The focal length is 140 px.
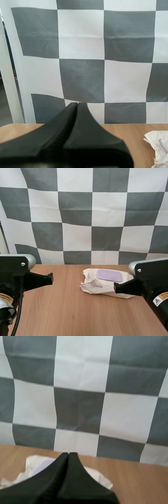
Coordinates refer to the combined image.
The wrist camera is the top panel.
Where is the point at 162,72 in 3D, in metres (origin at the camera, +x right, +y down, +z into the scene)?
(0.260, -0.037, 0.427)

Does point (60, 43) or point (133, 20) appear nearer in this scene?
point (133, 20)

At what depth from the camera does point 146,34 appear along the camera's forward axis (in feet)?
1.307

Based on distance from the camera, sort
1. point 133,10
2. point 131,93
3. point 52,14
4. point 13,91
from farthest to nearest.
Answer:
point 13,91 > point 131,93 > point 52,14 > point 133,10

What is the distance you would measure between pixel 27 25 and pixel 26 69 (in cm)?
14.8

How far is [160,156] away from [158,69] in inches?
10.14

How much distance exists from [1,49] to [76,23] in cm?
27.0

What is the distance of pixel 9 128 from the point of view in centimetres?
50.0

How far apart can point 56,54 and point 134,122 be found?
373 mm

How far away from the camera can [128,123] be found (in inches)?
19.37

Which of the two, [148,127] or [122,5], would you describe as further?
[148,127]

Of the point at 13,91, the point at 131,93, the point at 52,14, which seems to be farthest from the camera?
the point at 13,91

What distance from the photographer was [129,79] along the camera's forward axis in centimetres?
46.0

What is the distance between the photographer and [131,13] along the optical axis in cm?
39.2

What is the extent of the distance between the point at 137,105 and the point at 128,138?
0.123 metres

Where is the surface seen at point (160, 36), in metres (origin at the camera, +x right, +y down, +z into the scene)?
(0.234, -0.145, 0.393)

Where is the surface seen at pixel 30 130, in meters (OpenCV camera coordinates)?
(-0.185, 0.160, 0.487)

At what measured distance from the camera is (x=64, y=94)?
51.0cm

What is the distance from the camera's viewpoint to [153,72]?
43.3 cm

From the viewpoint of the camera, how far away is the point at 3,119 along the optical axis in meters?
1.694

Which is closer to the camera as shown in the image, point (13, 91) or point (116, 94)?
point (116, 94)

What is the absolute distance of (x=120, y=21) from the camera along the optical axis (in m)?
0.400

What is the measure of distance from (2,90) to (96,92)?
2.563m
